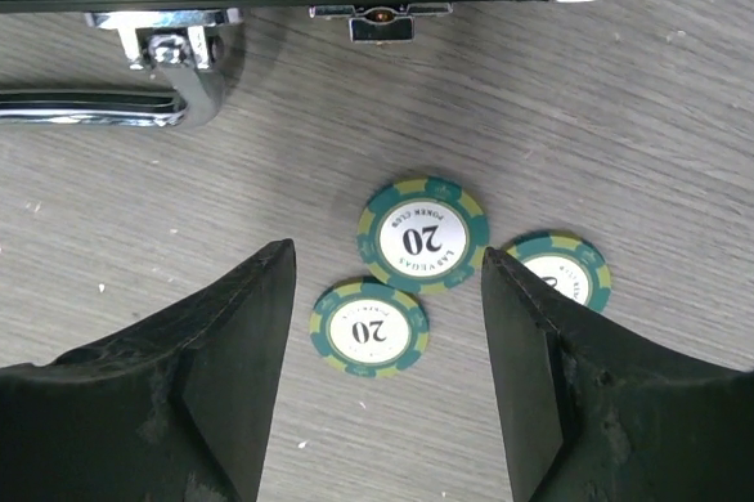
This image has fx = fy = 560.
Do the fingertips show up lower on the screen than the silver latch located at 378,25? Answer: Yes.
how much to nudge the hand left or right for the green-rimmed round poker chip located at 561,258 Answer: Right by 5.4 centimeters.
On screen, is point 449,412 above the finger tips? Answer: No.
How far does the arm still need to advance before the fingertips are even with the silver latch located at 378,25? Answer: ~1.5 centimeters.
